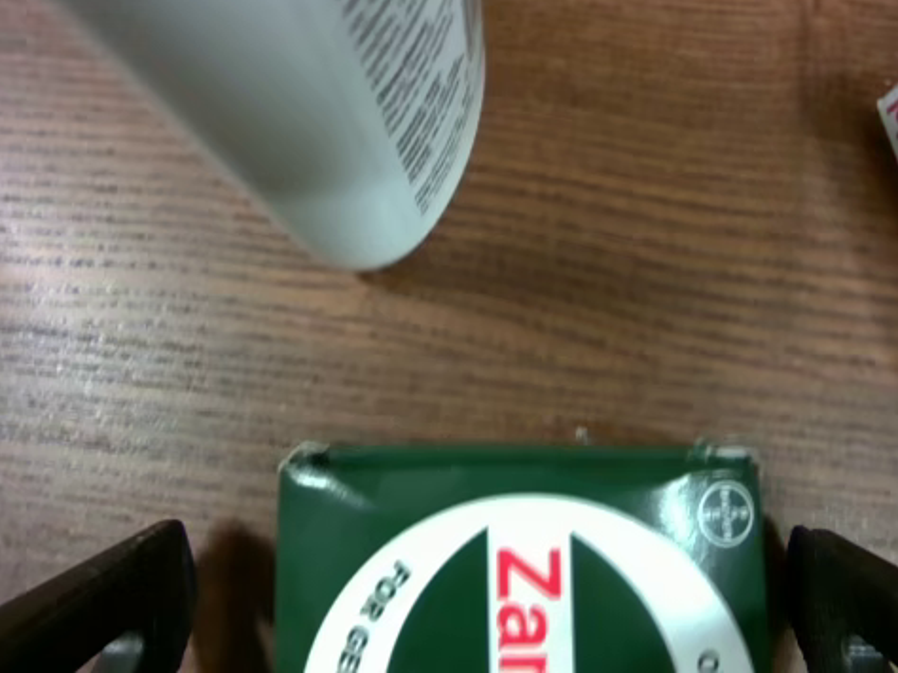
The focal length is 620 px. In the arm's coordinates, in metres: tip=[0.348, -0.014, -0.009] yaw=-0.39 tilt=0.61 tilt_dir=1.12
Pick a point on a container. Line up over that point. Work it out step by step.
Container: at (315, 82)
Spot straight below the gripper: (504, 555)
Offset right in the image ≈ -0.019 m
Offset up in the image ≈ 0.048 m
Image right, in the arm's axes = (cos(yaw), sin(yaw)) = (cos(-0.39), sin(-0.39)) = (0.925, -0.380)
Image up, in the arm's axes = (-sin(yaw), cos(yaw)) = (0.380, 0.925)
Move = offset right * image right + offset up * image up = -0.019 * (0.925, -0.380) + 0.048 * (0.380, 0.925) = (0.001, 0.052) m
Goal = tip + move = (0.348, -0.014) + (0.001, 0.052) = (0.349, 0.038) m
Distance to move = sqrt(0.001^2 + 0.052^2) = 0.052 m
Lined up to begin with (within 0.02 m)? 0.052 >= 0.02, so no
